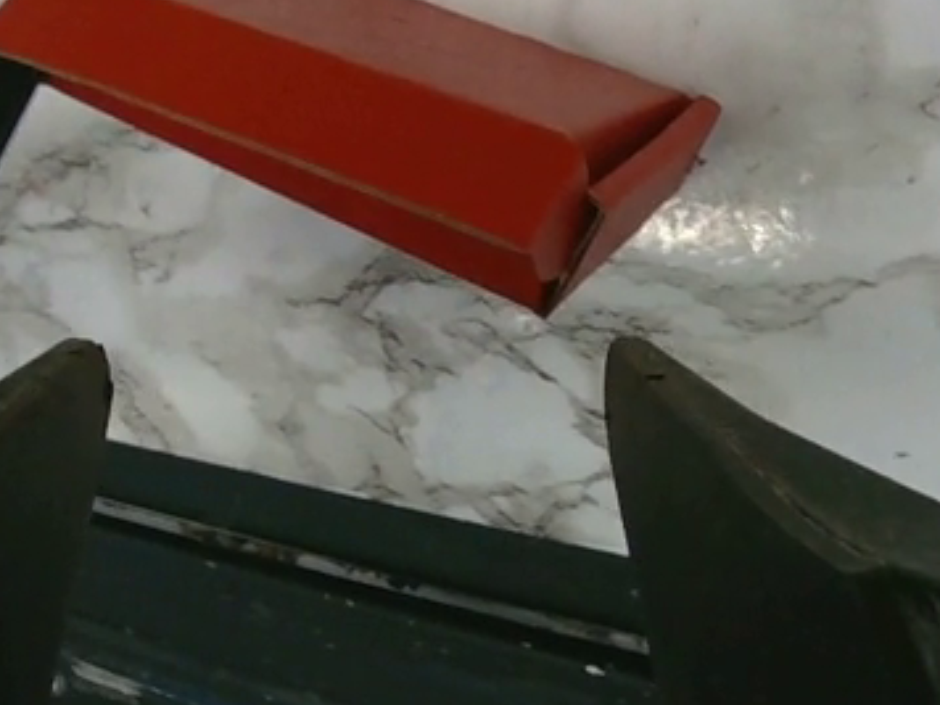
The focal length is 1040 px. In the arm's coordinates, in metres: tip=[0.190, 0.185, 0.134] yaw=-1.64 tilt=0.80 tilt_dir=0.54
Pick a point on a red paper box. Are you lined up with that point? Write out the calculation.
Red paper box: at (489, 154)
Spot straight below the gripper: (480, 287)
Offset right in the picture: about 0.007 m
Offset up in the picture: about 0.026 m
Picture right, in the arm's axes = (cos(yaw), sin(yaw)) = (cos(-1.64), sin(-1.64)) = (-0.069, -0.998)
Picture up, in the arm's axes = (-sin(yaw), cos(yaw)) = (0.998, -0.069)
Move = offset right * picture right + offset up * picture up = 0.007 * (-0.069, -0.998) + 0.026 * (0.998, -0.069) = (0.025, -0.009) m
Goal = tip + move = (0.190, 0.185) + (0.025, -0.009) = (0.215, 0.176) m
Distance to move = sqrt(0.025^2 + (-0.009)^2) = 0.027 m
Lined up (within 0.02 m)? 0.027 >= 0.02, so no
